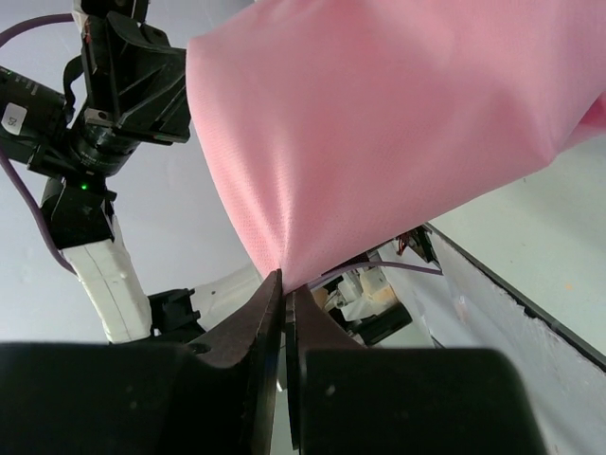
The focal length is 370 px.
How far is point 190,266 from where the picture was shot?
895mm

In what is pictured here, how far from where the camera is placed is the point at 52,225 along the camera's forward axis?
0.362 meters

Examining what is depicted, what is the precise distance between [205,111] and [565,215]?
210mm

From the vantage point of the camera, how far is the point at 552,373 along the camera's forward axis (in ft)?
1.171

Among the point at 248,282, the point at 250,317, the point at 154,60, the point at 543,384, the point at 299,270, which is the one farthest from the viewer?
the point at 248,282

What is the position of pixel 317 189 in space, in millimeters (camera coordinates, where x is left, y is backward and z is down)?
(-5, -130, -15)

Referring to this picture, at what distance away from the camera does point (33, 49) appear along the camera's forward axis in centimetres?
62.6

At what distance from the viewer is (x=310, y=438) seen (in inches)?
1.20

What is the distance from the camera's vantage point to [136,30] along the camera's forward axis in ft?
0.969

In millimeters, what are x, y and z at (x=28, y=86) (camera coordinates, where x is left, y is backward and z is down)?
(230, -307, -123)

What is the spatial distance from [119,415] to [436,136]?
5.01 inches

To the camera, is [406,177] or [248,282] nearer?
[406,177]

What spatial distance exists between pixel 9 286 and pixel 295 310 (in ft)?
3.139

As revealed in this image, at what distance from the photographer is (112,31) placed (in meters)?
0.291

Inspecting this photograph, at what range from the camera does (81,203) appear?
0.362m

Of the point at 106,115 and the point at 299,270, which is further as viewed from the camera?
the point at 106,115

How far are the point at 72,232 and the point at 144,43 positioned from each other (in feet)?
0.686

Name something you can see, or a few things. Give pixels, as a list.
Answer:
- pink cloth (398, 123)
